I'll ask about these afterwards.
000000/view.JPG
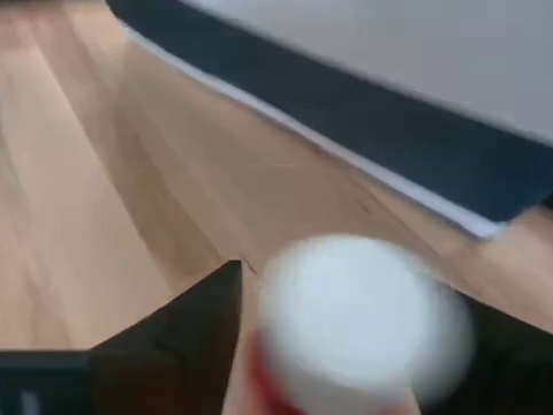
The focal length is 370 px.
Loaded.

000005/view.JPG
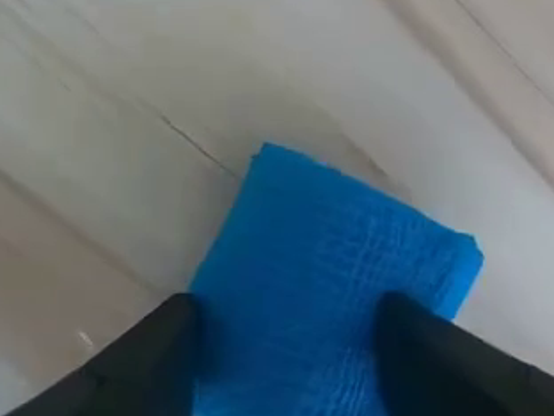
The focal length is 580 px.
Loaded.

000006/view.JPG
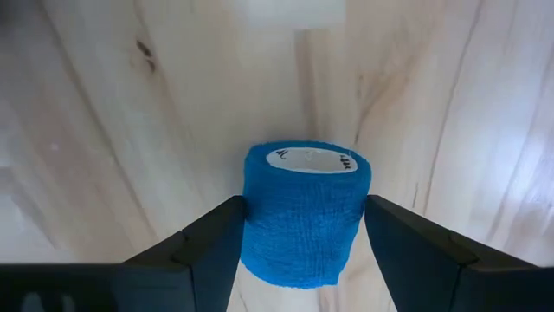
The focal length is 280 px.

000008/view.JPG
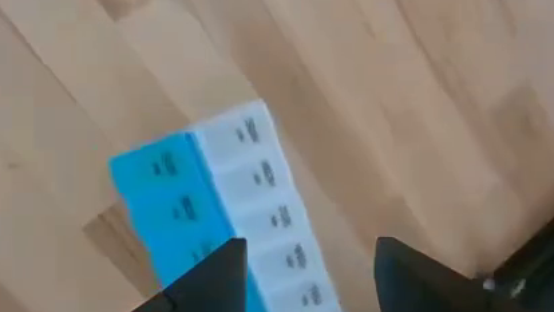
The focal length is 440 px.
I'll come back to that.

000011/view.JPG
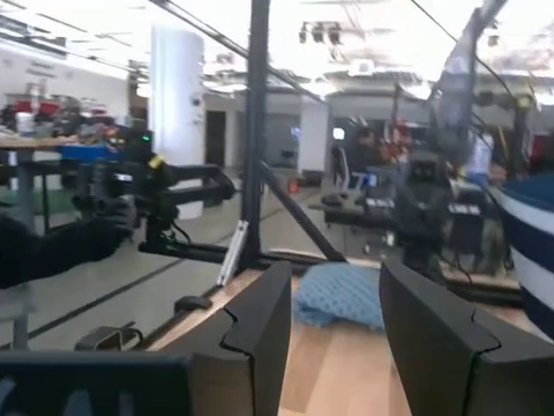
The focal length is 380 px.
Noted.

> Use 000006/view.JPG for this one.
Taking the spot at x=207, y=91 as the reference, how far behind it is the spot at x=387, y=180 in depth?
1.8 inches
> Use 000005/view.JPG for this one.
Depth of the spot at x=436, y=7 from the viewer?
4.8 inches
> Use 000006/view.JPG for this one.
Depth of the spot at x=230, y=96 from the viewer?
4.4 inches
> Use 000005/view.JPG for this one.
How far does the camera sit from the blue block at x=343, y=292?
4.0 inches
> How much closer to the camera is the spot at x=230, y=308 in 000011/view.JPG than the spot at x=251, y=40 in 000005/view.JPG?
1.7 inches
